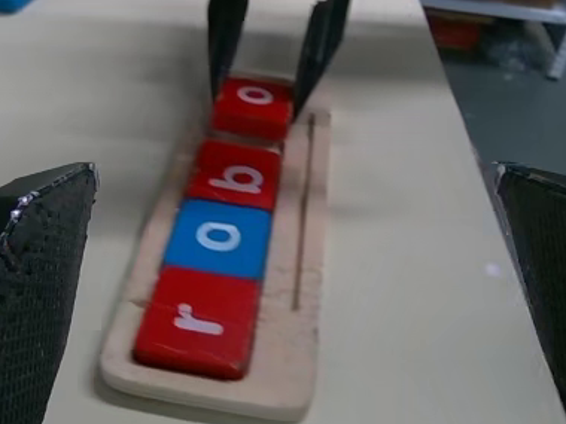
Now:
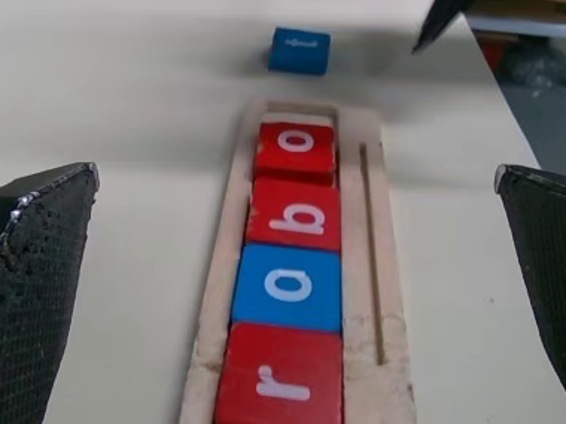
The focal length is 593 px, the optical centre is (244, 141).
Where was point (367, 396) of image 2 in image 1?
[277, 333]
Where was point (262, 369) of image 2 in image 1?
[183, 307]
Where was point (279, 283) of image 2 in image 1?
[210, 234]
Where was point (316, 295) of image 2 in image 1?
[243, 246]
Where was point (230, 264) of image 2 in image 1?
[169, 215]
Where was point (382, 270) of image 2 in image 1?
[305, 225]
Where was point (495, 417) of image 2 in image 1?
[392, 354]
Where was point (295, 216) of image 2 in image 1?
[235, 176]
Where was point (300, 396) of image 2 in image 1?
[213, 331]
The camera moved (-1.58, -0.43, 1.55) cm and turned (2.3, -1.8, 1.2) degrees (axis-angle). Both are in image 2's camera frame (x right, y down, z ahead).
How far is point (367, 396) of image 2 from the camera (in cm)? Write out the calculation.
Same point in image 1: (277, 333)
Lens distortion: small
Corrected for the turn = (277, 333) rotated by (-2.3, 1.8, -1.2) degrees = (301, 359)
Disparity in x = 301 - 367 = -66 px
Pixels from centre = 301 - 244 = 57 px
Depth = (focal length · move right - pixels from centre · move ahead) / disparity = (593 · (-1.58) - 57 · 1.55) / (-66) = (-936.94 - 88.35) / (-66) = -1025.29 / (-66) = 15.5 cm
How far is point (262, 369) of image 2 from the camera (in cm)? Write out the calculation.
Same point in image 1: (183, 307)
Lens distortion: small
Corrected for the turn = (183, 307) rotated by (-2.3, 1.8, -1.2) degrees = (205, 334)
Disparity in x = 205 - 262 = -57 px
Pixels from centre = 205 - 244 = -39 px
Depth = (focal length · move right - pixels from centre · move ahead) / disparity = (593 · (-1.58) - (-39) · 1.55) / (-57) = (-936.94 - (-60.45)) / (-57) = -876.49 / (-57) = 15.4 cm
